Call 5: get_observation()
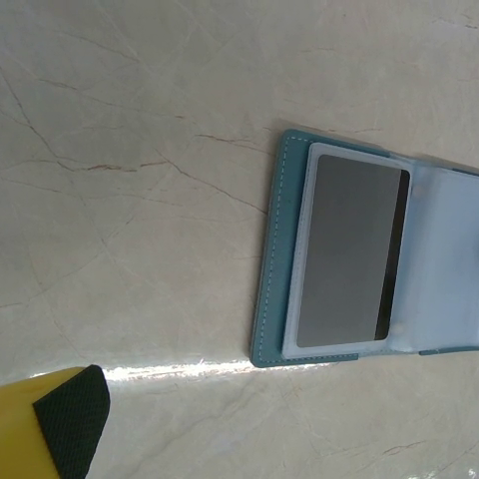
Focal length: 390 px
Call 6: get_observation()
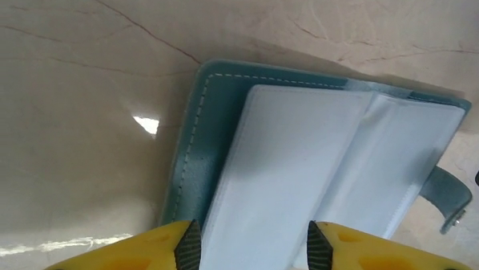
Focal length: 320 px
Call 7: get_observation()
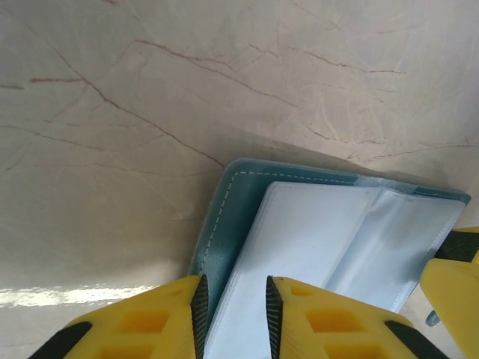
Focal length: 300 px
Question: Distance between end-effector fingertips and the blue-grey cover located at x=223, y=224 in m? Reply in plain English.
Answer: The gap from the gripper tips to the blue-grey cover located at x=223, y=224 is around 0.022 m.

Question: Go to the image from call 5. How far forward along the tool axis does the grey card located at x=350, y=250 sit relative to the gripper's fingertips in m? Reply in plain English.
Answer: For the fingertips to be even with the grey card located at x=350, y=250, the arm must advance 0.092 m.

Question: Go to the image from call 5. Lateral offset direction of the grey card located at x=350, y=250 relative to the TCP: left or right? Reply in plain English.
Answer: Measured against the claw, the grey card located at x=350, y=250 lies right.

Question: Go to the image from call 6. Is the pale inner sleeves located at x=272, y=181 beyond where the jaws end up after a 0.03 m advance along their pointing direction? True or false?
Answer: False

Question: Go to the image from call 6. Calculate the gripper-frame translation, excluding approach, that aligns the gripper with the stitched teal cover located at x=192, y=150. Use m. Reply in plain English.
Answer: To point right at the stitched teal cover located at x=192, y=150, I need to shift 0.017 m left and 0.026 m up.

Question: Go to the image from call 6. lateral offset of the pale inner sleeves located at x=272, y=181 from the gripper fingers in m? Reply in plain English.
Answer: The left-right offset of the pale inner sleeves located at x=272, y=181 with respect to the end effector is 0.006 m right.

